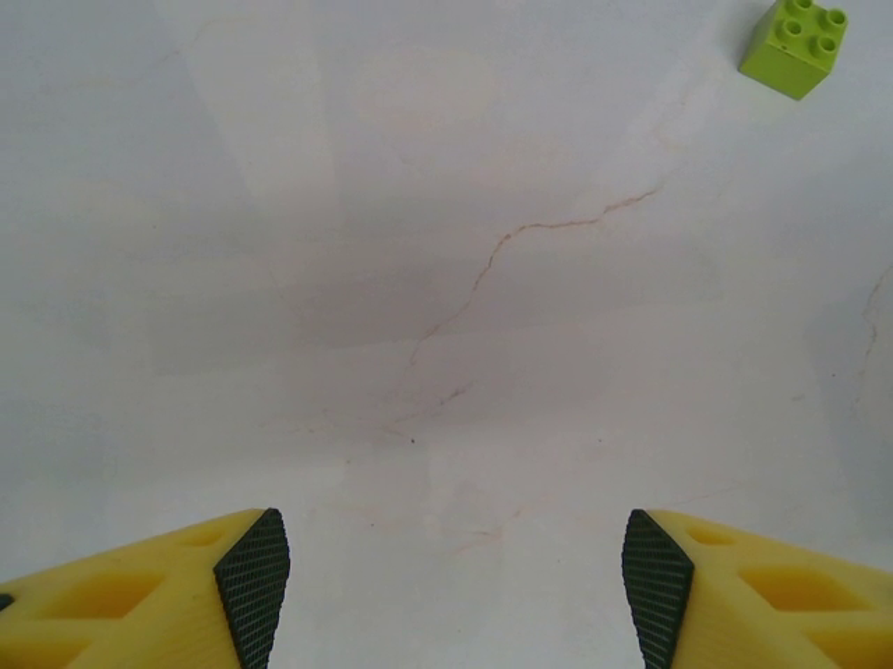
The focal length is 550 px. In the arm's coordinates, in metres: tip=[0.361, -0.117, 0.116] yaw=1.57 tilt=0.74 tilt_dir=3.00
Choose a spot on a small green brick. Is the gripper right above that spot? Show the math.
Small green brick: at (796, 42)
Spot straight below the gripper: (418, 515)
Error right in the picture: about 0.159 m
Error up in the picture: about 0.192 m
Picture right, in the arm's axes = (cos(yaw), sin(yaw)) = (cos(1.57), sin(1.57)) = (0.001, 1.000)
Picture up, in the arm's axes = (-sin(yaw), cos(yaw)) = (-1.000, 0.001)
Move = error right * picture right + error up * picture up = 0.159 * (0.001, 1.000) + 0.192 * (-1.000, 0.001) = (-0.192, 0.159) m
Target = tip + move = (0.361, -0.117) + (-0.192, 0.159) = (0.169, 0.042) m
Length of the move = sqrt((-0.192)^2 + 0.159^2) = 0.249 m
Lined up (within 0.02 m)? 0.249 >= 0.02, so no
